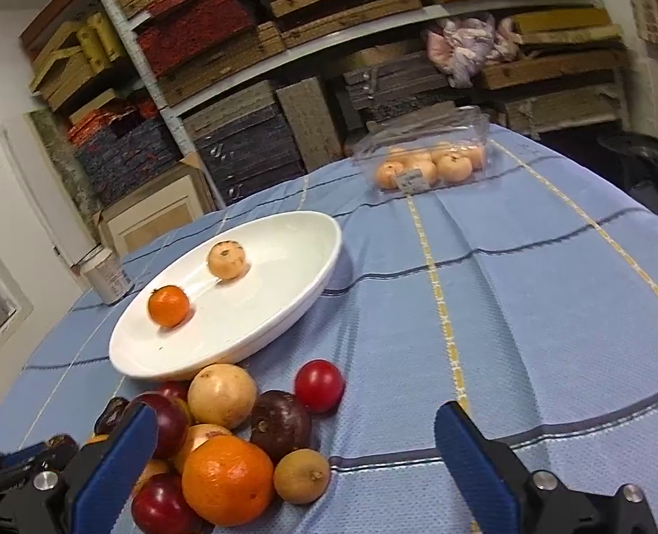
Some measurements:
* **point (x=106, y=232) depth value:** 57.9 in
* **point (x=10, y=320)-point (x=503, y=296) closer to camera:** point (x=503, y=296)
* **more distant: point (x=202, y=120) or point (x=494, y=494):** point (x=202, y=120)
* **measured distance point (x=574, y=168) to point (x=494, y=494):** 16.0 in
